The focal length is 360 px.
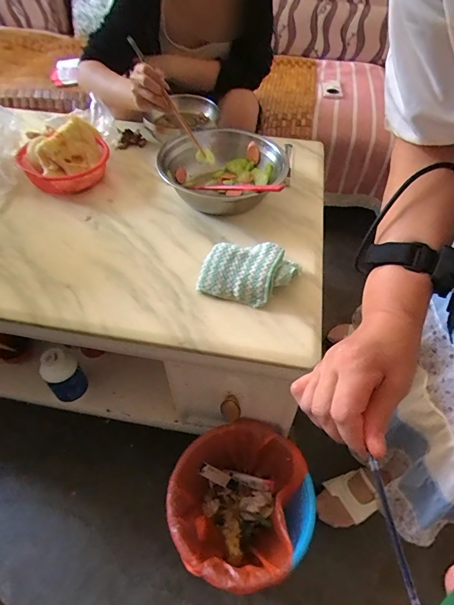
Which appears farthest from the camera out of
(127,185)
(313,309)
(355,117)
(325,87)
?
(325,87)

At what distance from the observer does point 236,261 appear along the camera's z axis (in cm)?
56.0

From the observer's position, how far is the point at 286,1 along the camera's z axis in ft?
4.827

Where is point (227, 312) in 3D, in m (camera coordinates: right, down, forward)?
(0.001, 0.016, 0.554)

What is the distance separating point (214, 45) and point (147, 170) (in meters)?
0.446

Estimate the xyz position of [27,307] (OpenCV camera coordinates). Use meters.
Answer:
(-0.302, 0.007, 0.548)

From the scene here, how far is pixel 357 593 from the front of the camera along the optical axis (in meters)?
0.757

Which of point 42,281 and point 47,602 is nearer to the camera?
point 42,281

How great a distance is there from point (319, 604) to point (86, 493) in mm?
569

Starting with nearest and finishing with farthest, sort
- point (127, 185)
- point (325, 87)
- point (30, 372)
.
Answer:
1. point (127, 185)
2. point (30, 372)
3. point (325, 87)

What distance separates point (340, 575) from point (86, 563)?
554 millimetres

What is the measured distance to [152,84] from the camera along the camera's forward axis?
64.9cm

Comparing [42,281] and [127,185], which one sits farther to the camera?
[127,185]

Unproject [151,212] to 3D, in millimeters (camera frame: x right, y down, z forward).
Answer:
(-147, -175, 703)

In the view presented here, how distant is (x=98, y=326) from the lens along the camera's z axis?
20.78 inches

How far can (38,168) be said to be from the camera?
2.308 feet

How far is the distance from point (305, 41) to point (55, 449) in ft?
5.797

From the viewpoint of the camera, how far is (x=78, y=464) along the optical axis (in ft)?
2.928

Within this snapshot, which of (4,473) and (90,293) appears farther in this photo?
(4,473)

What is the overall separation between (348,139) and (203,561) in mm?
1252

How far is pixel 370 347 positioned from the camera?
0.930 feet

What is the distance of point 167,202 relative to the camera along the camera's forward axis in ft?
2.392

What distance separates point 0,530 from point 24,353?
390 millimetres
